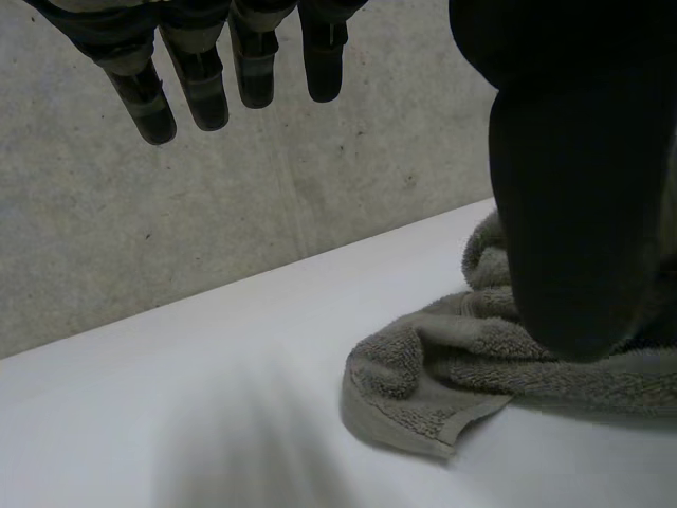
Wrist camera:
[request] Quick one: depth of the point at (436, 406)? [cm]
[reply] about 25.7 cm
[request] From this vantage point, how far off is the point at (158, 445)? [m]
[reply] about 0.301 m
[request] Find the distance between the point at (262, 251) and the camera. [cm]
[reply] about 63.5 cm
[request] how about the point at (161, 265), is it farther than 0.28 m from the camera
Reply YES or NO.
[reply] YES
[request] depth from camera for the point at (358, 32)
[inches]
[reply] about 24.7 in
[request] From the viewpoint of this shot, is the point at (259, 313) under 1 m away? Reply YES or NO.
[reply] YES
